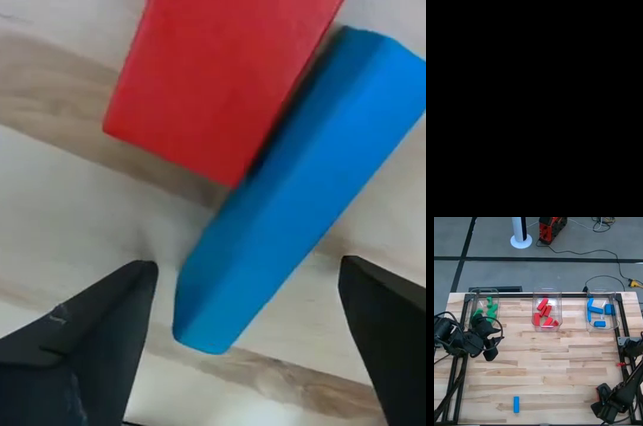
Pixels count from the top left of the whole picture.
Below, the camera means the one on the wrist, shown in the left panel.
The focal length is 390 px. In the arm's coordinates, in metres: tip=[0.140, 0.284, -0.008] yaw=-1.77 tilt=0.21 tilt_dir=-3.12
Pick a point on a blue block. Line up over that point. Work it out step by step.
Blue block: pixel (304, 188)
Going straight down, the gripper lands at: (255, 275)
Error right in the image ~ 0.006 m
Error up in the image ~ 0.036 m
Image right, in the arm's axes = (cos(yaw), sin(yaw)) = (cos(-1.77), sin(-1.77)) = (-0.198, -0.980)
Image up, in the arm's axes = (-sin(yaw), cos(yaw)) = (0.980, -0.198)
Move = error right * image right + error up * image up = 0.006 * (-0.198, -0.980) + 0.036 * (0.980, -0.198) = (0.034, -0.013) m
Goal = tip + move = (0.140, 0.284) + (0.034, -0.013) = (0.174, 0.271) m
Length of the move = sqrt(0.034**2 + (-0.013)**2) = 0.036 m
Lined up before the move (within 0.02 m)? 0.036 >= 0.02, so no
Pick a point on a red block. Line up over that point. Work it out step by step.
Red block: pixel (220, 71)
Going straight down, the gripper lands at: (255, 275)
Error right in the image ~ -0.011 m
Error up in the image ~ 0.058 m
Image right, in the arm's axes = (cos(yaw), sin(yaw)) = (cos(-1.77), sin(-1.77)) = (-0.198, -0.980)
Image up, in the arm's axes = (-sin(yaw), cos(yaw)) = (0.980, -0.198)
Move = error right * image right + error up * image up = -0.011 * (-0.198, -0.980) + 0.058 * (0.980, -0.198) = (0.059, -0.001) m
Goal = tip + move = (0.140, 0.284) + (0.059, -0.001) = (0.199, 0.283) m
Length of the move = sqrt(0.059**2 + (-0.001)**2) = 0.059 m
Lined up before the move (within 0.02 m)? 0.059 >= 0.02, so no
